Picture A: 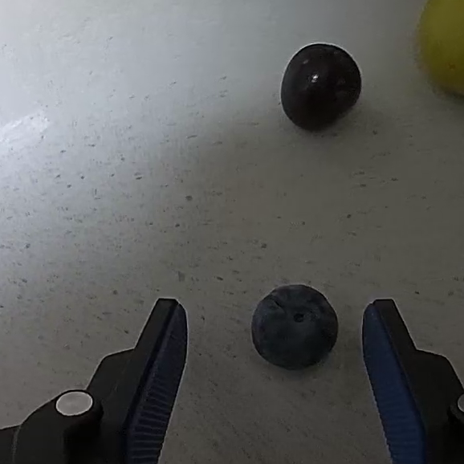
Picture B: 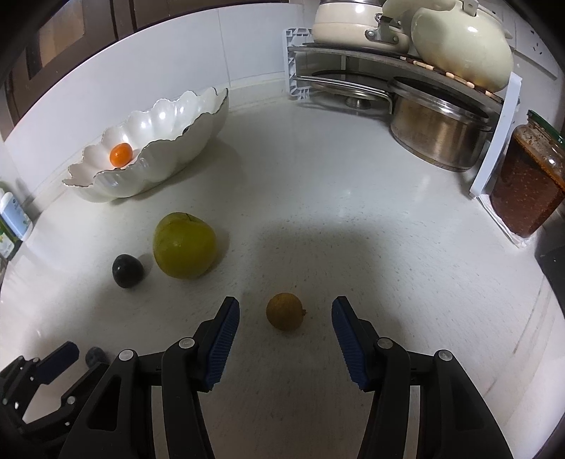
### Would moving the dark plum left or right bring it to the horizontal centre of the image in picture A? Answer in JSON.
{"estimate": "left"}

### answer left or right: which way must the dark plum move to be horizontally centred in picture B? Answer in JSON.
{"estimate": "right"}

